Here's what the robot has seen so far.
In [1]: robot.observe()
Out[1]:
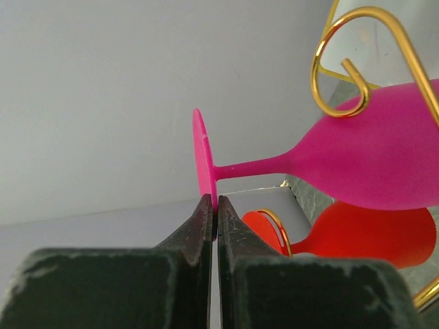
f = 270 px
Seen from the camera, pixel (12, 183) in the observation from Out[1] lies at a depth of 0.448m.
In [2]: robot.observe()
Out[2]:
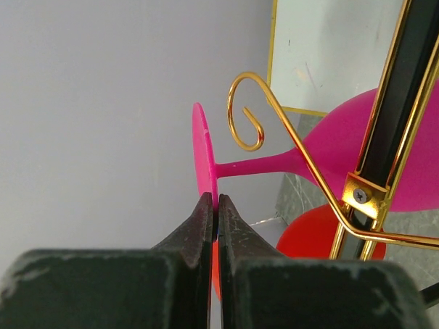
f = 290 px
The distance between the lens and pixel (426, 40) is 0.096m.
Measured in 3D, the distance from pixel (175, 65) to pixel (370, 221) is 0.376m.
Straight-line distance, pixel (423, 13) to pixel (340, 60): 0.290m.
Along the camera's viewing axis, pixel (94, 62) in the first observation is 0.355m out.
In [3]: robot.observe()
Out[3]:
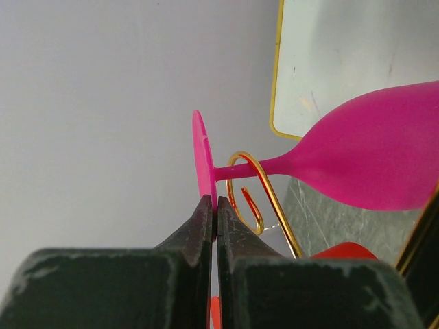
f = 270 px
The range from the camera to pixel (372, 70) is 0.299m.
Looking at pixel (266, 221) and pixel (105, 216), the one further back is pixel (266, 221).
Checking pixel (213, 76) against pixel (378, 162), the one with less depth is pixel (378, 162).
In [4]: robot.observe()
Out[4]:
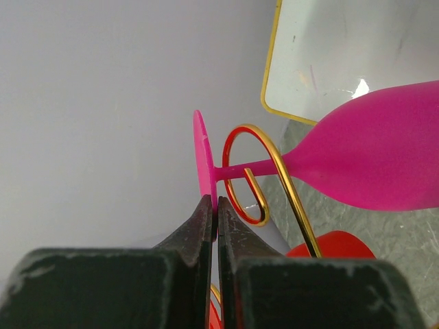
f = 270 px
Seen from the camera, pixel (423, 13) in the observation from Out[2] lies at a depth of 0.096m.
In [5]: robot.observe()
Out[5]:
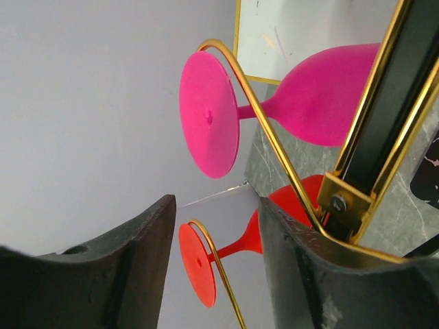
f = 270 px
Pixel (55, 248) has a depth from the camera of 0.543m.
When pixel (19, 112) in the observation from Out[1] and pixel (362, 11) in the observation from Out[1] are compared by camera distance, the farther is pixel (19, 112) in the observation from Out[1].
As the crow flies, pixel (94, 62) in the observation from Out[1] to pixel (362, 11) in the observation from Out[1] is 0.332m.
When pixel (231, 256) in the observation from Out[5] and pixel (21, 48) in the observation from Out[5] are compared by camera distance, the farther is pixel (231, 256) in the observation from Out[5].
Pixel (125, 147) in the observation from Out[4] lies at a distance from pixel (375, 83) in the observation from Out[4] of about 0.349m.
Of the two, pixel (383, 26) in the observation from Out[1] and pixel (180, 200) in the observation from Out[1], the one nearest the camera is pixel (383, 26) in the observation from Out[1].
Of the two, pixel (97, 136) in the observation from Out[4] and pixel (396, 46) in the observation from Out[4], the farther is pixel (97, 136) in the observation from Out[4].
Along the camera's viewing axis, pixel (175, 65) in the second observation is 0.429m out.
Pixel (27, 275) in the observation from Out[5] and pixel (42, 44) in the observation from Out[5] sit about 0.377m from each other.
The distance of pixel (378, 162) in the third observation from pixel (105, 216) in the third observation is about 0.464m.
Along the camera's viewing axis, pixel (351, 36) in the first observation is 0.327m out.
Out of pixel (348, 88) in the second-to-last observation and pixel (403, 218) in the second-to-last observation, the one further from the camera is pixel (403, 218) in the second-to-last observation.
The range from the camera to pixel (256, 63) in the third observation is 0.416m.
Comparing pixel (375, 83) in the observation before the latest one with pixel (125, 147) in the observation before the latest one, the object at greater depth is pixel (125, 147) in the observation before the latest one.
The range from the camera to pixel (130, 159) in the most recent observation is 0.505m.
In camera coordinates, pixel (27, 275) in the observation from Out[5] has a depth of 0.040m.
